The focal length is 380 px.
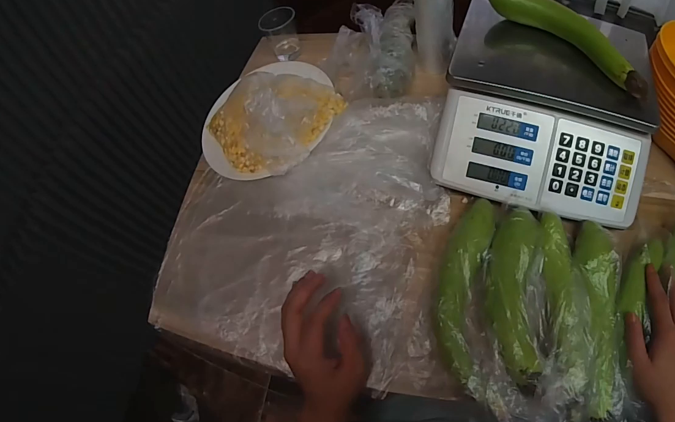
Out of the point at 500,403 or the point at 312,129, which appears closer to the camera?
the point at 500,403

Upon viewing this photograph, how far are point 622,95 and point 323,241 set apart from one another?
17.47 inches

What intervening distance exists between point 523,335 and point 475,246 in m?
0.117

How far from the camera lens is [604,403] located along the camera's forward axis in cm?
29.7

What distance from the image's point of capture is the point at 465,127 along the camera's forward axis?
445 mm

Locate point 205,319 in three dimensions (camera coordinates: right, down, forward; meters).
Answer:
(-0.196, 0.152, 0.505)

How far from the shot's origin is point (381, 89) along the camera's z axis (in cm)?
54.1

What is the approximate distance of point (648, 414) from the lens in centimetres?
27.0

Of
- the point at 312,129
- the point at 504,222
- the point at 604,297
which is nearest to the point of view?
the point at 604,297

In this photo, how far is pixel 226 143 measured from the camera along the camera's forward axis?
57.3 cm

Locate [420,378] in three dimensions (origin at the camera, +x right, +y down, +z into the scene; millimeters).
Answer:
(89, 198, 404)

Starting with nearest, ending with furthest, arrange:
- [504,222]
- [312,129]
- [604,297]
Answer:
1. [604,297]
2. [504,222]
3. [312,129]

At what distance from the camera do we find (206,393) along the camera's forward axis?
117.1cm

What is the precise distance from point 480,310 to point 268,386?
3.284 feet

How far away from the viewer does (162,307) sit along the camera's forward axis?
20.91 inches

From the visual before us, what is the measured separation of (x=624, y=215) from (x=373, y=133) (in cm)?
36.9

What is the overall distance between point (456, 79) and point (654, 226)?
0.343 metres

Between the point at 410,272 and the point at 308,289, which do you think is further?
the point at 410,272

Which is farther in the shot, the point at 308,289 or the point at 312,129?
the point at 312,129

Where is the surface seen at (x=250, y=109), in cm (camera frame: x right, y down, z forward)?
(-11.7, -12.8, 46.7)

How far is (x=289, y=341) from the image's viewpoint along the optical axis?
379 millimetres

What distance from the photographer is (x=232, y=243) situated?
1.780ft

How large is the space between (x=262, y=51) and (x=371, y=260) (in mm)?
461
